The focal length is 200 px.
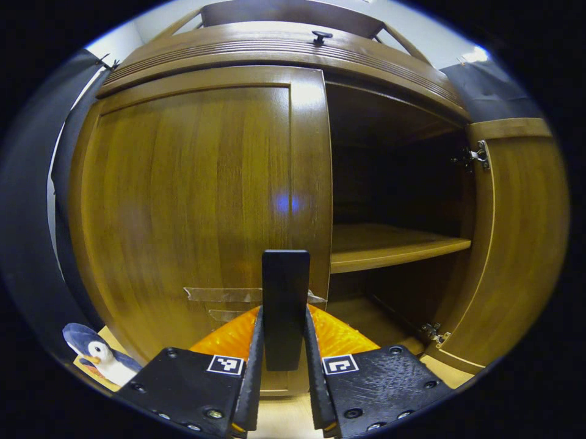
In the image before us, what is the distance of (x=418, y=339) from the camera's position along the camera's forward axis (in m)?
0.285

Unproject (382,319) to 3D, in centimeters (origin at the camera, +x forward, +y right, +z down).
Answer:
(40.5, 23.4, 29.2)

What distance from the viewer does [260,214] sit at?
0.139 metres

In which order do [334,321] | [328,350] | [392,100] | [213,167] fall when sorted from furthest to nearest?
[392,100]
[213,167]
[334,321]
[328,350]

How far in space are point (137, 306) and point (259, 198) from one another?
17.4 centimetres

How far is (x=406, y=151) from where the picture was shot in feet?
1.141

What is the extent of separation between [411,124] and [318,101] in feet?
0.694

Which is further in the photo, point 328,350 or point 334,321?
point 334,321

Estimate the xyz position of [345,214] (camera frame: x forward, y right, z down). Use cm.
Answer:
(49.1, 13.6, -1.4)

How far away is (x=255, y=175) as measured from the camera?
136mm

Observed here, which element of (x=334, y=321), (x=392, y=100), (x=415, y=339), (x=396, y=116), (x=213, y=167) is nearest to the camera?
(x=334, y=321)

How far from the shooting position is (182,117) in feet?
0.397

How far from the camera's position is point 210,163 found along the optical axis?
13.0 cm

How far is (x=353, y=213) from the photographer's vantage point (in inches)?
19.51

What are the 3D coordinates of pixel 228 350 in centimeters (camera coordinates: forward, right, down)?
(7.4, -3.2, 7.5)

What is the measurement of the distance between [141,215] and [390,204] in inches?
18.53

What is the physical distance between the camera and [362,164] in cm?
48.6

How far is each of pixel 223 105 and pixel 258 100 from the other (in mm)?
29

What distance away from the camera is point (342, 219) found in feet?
1.593

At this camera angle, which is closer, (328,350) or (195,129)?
(328,350)

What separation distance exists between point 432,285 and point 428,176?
0.236 m

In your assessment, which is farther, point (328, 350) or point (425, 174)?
point (425, 174)

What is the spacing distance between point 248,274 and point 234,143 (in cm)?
11.4
